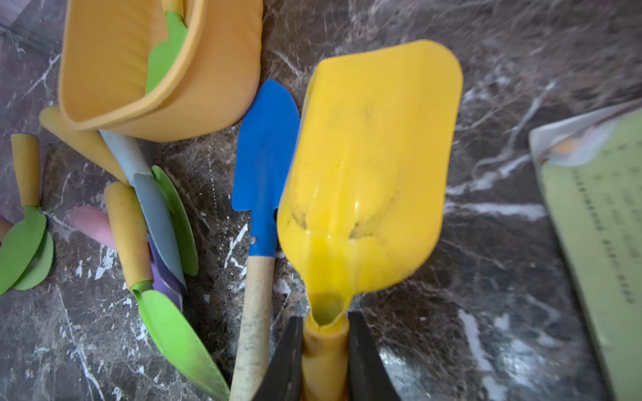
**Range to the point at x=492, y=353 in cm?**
around 10.8 centimetres

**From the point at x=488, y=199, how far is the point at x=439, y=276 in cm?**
around 4.4 centimetres

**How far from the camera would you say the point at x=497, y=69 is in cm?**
around 11.8 centimetres

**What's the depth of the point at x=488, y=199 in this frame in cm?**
around 11.4 centimetres

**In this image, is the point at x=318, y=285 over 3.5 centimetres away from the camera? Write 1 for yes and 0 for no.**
1

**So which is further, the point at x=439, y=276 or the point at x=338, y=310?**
the point at x=439, y=276

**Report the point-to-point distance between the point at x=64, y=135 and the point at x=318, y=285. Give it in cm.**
around 28.0 centimetres

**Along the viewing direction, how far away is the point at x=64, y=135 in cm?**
around 20.7 centimetres

